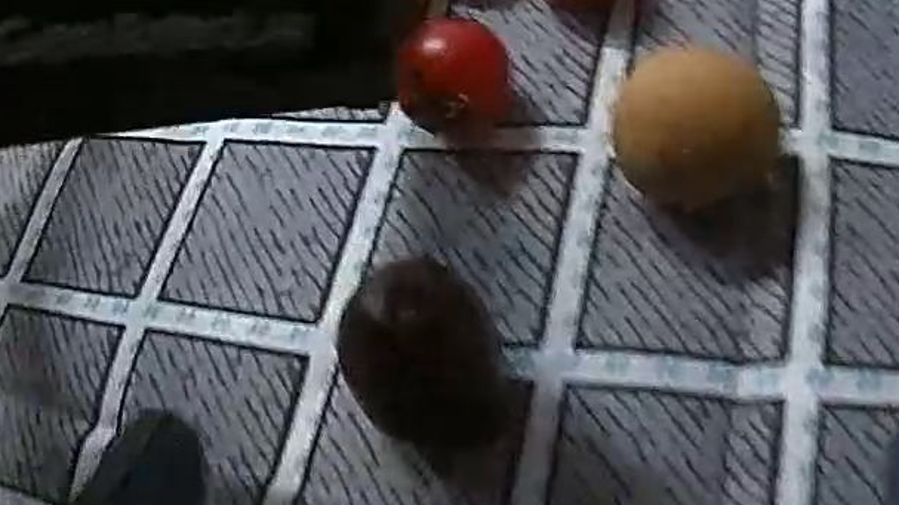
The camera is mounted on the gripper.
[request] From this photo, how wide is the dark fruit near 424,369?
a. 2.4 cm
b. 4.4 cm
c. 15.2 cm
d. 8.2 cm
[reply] a
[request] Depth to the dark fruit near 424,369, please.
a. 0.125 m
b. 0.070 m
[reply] a
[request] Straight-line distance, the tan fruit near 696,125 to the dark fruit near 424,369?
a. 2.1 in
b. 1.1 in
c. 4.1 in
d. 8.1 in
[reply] a
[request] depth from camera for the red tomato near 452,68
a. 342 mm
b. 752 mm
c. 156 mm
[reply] c
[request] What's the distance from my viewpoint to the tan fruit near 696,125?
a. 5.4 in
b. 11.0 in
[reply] a
